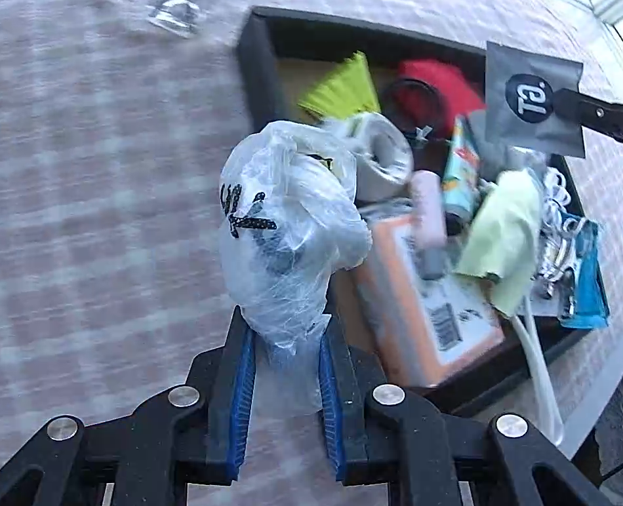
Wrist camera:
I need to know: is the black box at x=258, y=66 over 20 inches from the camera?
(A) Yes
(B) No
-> (B)
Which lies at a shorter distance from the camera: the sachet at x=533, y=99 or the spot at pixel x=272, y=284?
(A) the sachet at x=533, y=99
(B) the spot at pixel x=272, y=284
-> (B)
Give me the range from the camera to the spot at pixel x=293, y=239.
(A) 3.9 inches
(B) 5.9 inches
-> (A)
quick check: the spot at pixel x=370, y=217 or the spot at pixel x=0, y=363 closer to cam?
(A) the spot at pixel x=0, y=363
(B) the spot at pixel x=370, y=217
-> (A)
